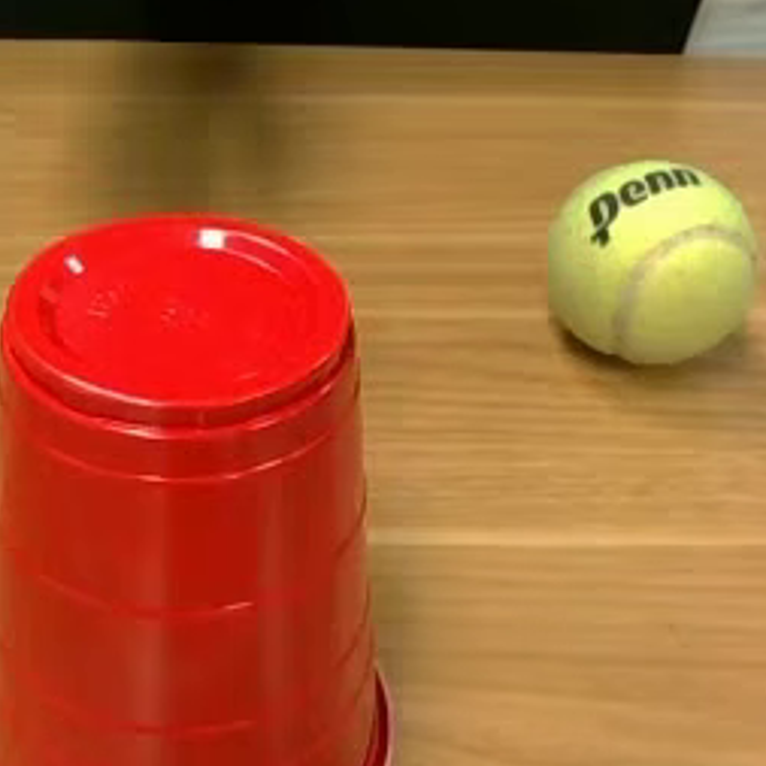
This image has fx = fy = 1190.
Would the yellow-green tennis ball @ 649,252 make it through a 0.1 metres-wide passage?
=> yep
The yellow-green tennis ball @ 649,252 — depth in metres? Reply in plain English.
=> The camera is 0.355 metres from the yellow-green tennis ball @ 649,252.
